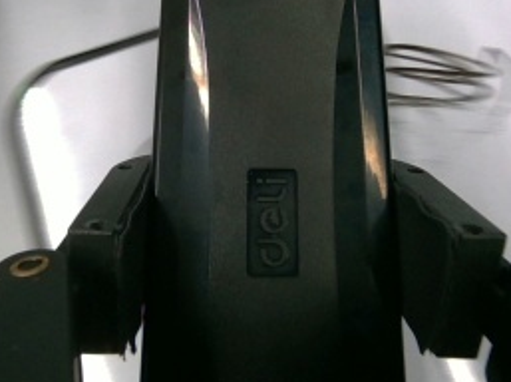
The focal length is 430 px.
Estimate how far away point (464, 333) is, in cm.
6.4
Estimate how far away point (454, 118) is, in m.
0.12
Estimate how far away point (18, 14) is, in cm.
13.1
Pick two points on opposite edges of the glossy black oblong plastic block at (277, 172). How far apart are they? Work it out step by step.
Real size ≈ 4.3 cm
Opposite edges: (156, 172), (388, 172)
Apparent size = 388 − 156 = 232 px
